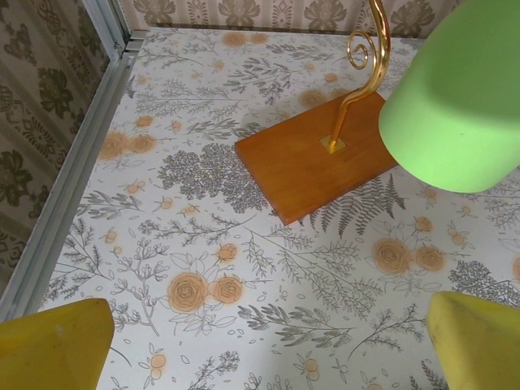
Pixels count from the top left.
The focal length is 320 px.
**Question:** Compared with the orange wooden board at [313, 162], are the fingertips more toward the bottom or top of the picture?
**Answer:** bottom

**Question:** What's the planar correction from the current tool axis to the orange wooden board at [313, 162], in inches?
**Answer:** 2.2 inches right and 2.3 inches down

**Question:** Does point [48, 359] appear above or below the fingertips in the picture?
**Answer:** below

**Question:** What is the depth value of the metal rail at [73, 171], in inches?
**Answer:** ~16.1 inches

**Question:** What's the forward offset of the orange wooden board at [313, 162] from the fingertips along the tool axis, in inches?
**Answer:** ~11.3 inches

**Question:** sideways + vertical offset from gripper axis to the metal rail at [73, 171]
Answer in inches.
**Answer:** 9.8 inches left and 3.1 inches down

